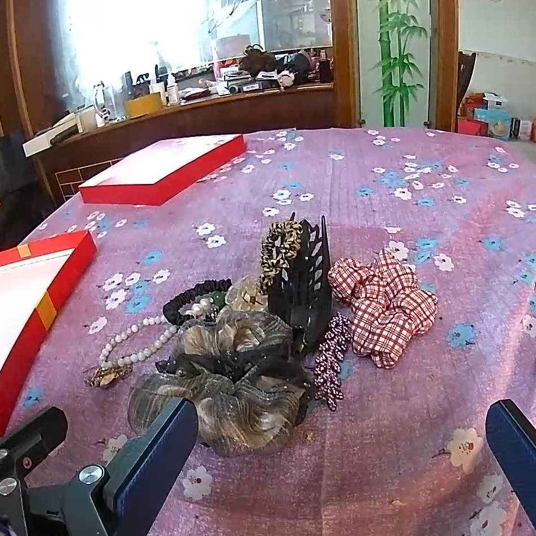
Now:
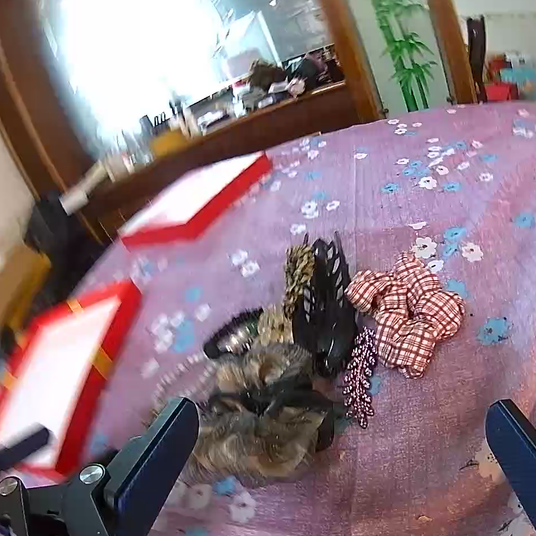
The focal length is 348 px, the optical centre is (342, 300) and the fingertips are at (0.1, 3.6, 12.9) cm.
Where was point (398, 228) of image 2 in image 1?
[372, 229]
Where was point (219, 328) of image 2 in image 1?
[180, 294]
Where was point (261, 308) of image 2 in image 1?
[229, 280]
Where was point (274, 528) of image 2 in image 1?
[234, 507]
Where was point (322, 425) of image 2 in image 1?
[301, 398]
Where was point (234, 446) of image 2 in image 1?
[210, 409]
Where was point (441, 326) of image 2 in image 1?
[418, 320]
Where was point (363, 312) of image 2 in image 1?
[340, 297]
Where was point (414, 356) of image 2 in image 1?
[392, 344]
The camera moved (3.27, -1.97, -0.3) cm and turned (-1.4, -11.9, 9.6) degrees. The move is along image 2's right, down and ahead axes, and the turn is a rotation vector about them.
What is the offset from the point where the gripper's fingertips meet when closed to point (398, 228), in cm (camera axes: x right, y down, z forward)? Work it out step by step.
Same point in image 1: (372, 229)
Lens distortion: small
Without the rotation = (372, 229) rotated by (1.4, 11.9, -9.6) degrees = (433, 207)
Shift in x = 433 - 398 = 35 px
Pixels from centre = 433 - 342 = 91 px
Depth = (focal length × move right - pixels from centre × move ahead) / shift = (348 × 3.27 - 91 × (-0.3)) / 35 = (1137.96 - (-27.3)) / 35 = 1165.26 / 35 = 33.3 cm
Right of the camera ≈ 5.5 cm
Down from the camera ≈ -7.0 cm
Offset = (right, down, depth) - fingertips = (5.5, -7.0, 33.3) - (0.1, 3.6, 12.9) = (5.4, -10.6, 20.4) cm
Would closing now pinch that exact spot? no
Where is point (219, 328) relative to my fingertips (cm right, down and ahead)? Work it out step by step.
Same point in image 1: (180, 294)
Lens distortion: too large to triangulate
Depth ≈ 29.2 cm
Right of the camera ≈ -10.8 cm
Down from the camera ≈ 2.5 cm
Offset = (right, down, depth) - fingertips = (-10.8, 2.5, 29.2) - (0.1, 3.6, 12.9) = (-10.9, -1.1, 16.3) cm
Would closing now pinch that exact spot? no
